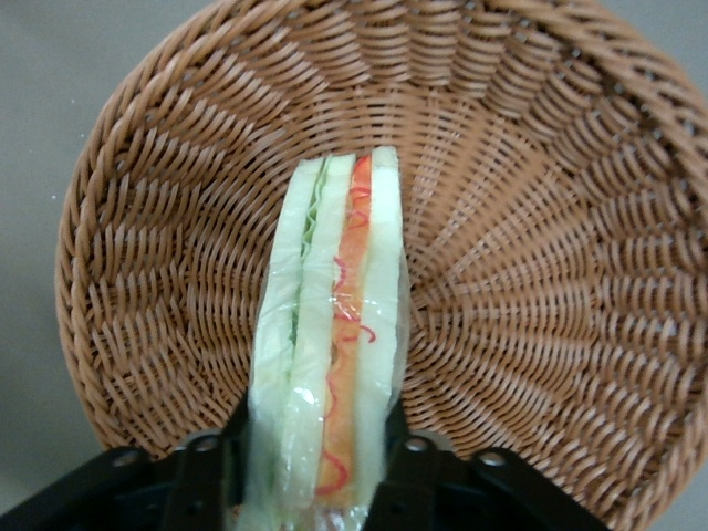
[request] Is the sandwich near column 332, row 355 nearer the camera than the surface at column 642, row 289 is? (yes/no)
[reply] yes
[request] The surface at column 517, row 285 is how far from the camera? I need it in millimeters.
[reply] 212 mm
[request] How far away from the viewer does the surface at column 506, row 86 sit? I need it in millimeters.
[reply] 181 mm
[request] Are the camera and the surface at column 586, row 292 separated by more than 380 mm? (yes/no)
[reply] no
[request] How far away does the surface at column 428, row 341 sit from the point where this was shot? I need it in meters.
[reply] 0.227 m
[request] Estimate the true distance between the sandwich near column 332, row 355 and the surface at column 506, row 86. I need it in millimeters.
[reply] 134 mm
